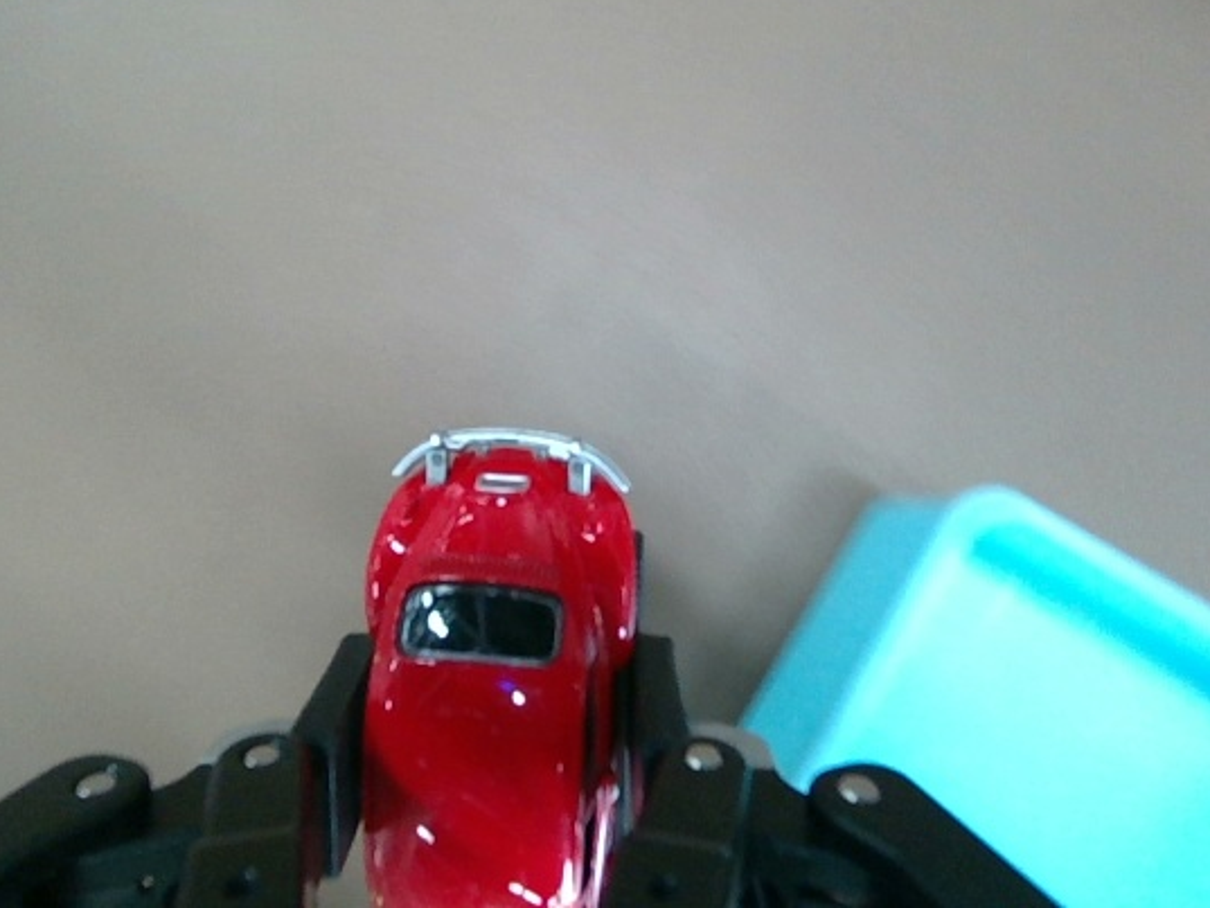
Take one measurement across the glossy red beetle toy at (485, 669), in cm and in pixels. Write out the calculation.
Physical span ~ 4.0 cm
Edges: (370, 669), (623, 669)
Span in the image = 623 - 370 = 253 px
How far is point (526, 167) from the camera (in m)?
0.339
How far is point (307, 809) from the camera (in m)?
0.110
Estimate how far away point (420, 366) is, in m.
0.336
